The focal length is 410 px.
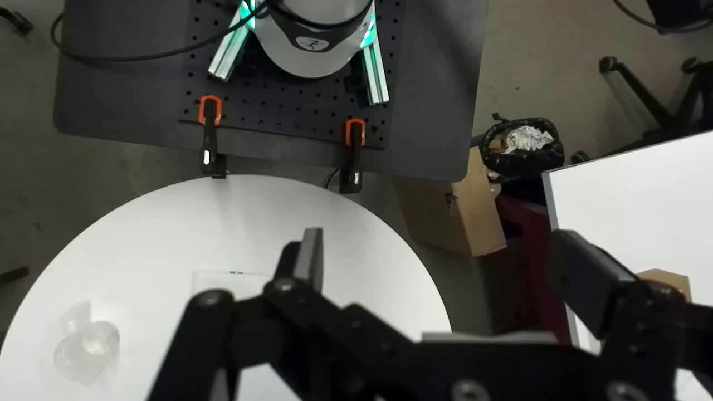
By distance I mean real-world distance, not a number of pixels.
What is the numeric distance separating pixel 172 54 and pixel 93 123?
0.476ft

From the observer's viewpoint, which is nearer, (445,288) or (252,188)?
(252,188)

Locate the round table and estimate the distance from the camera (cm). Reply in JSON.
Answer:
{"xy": [362, 250], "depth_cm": 85.1}

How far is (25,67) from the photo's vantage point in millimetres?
1485

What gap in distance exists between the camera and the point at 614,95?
6.048 ft

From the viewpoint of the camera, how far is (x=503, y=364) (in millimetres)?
89

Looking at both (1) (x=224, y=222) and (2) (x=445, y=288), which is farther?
(2) (x=445, y=288)

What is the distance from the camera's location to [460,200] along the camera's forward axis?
3.791 ft

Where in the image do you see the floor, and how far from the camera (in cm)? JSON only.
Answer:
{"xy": [541, 67], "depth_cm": 178.0}

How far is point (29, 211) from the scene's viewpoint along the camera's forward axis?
59.56 inches

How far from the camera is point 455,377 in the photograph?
0.244 ft

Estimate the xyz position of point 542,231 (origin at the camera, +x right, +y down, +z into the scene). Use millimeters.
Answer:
(482, 78, 1060)

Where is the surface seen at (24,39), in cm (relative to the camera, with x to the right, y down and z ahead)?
(-120.1, -58.6, 147.8)

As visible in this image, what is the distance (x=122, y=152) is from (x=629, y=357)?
1765 mm

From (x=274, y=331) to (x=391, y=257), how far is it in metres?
0.76

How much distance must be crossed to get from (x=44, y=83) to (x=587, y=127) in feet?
7.20

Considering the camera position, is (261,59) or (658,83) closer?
(261,59)

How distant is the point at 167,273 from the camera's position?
2.607ft

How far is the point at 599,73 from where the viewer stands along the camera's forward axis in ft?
6.01
